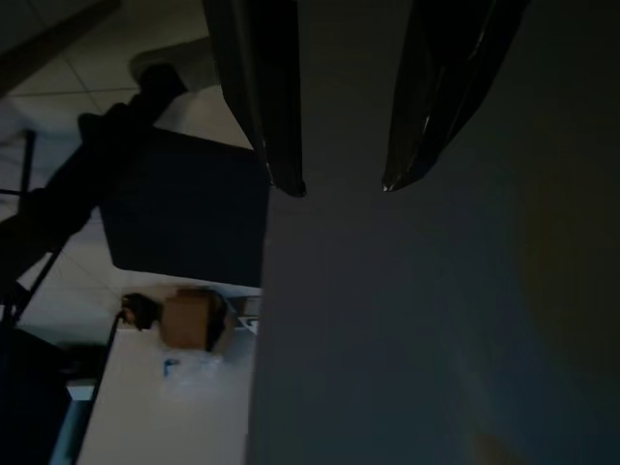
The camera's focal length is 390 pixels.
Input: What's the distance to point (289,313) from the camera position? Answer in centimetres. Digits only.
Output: 27.8
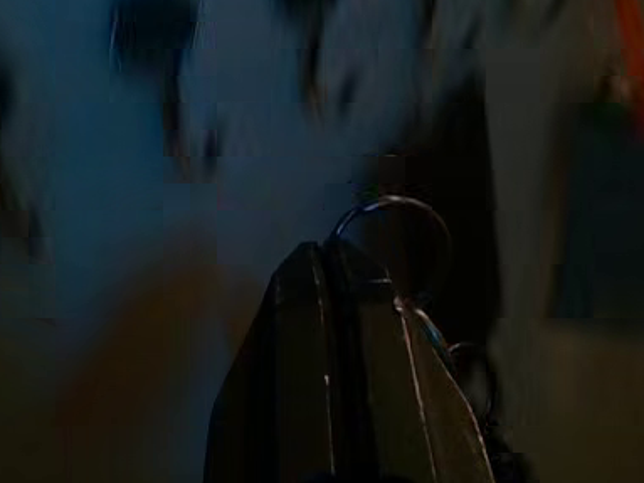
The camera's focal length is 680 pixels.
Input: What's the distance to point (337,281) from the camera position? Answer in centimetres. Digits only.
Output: 9.5
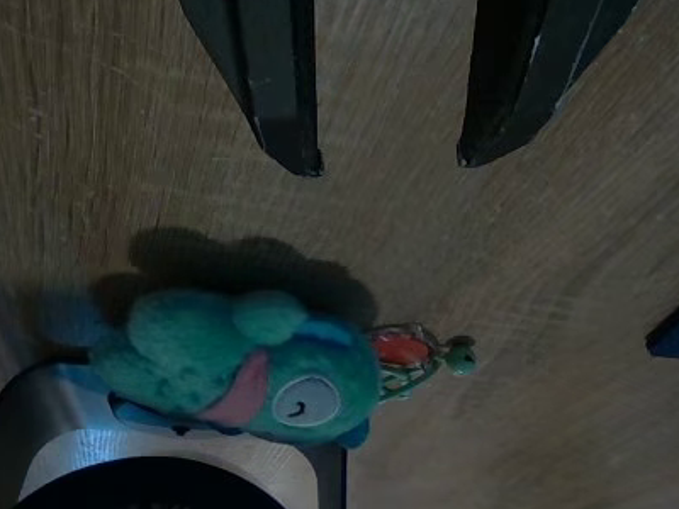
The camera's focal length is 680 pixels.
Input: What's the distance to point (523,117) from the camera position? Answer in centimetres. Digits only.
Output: 8.9
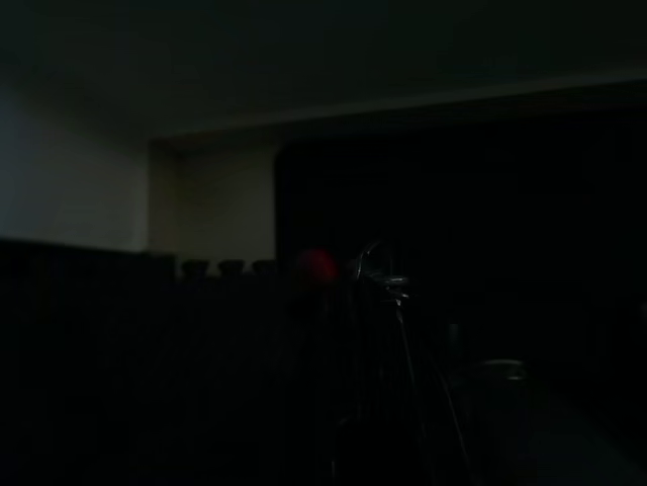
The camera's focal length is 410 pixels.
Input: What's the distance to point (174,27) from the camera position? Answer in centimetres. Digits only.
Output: 38.7
